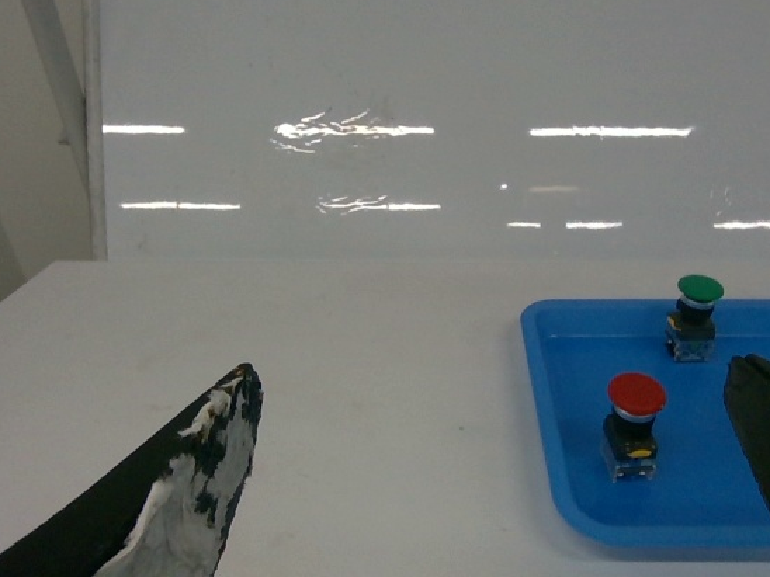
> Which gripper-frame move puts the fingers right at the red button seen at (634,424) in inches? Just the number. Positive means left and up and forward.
[-4.6, -8.5, 7.3]
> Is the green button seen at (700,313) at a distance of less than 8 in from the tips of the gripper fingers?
no
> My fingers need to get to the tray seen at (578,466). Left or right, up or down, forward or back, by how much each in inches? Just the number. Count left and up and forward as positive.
[-3.5, -10.8, 7.8]
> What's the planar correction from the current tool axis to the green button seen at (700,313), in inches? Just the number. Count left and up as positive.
[-8.4, -8.9]
